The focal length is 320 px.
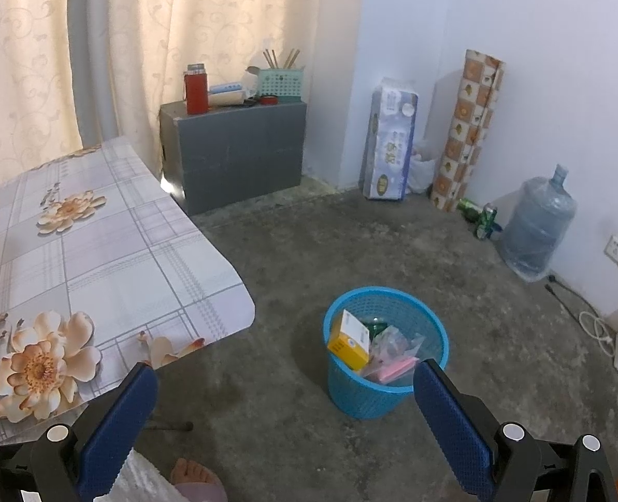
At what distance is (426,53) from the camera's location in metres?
1.26

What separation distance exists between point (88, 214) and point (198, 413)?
1.668 feet

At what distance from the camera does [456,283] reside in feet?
3.48

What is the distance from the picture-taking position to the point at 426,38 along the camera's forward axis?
120.8cm

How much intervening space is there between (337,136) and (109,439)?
4.641 feet

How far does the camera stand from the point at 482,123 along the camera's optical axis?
1.18 metres

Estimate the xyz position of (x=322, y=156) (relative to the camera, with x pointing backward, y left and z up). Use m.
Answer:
(-1.448, -0.067, 0.441)

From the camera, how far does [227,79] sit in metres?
1.24

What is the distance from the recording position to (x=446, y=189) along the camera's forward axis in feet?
4.65

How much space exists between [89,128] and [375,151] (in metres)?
1.14

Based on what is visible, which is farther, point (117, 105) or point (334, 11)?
point (334, 11)

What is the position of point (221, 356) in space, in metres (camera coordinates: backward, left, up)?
(-0.755, 0.220, -0.266)

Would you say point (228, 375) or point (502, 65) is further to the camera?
point (502, 65)

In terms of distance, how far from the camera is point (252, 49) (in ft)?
4.00

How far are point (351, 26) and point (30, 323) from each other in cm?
135.6

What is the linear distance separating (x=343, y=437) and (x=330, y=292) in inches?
17.61

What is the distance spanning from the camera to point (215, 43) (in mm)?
1103

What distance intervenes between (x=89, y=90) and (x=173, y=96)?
383 mm

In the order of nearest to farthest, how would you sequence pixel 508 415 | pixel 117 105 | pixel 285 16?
1. pixel 508 415
2. pixel 117 105
3. pixel 285 16

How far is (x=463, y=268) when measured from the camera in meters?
1.13

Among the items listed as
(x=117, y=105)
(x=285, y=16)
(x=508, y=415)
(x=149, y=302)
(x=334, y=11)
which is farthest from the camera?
(x=285, y=16)

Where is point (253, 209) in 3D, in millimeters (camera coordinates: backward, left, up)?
(-1288, 225, 174)

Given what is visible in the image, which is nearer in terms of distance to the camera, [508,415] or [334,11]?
[508,415]
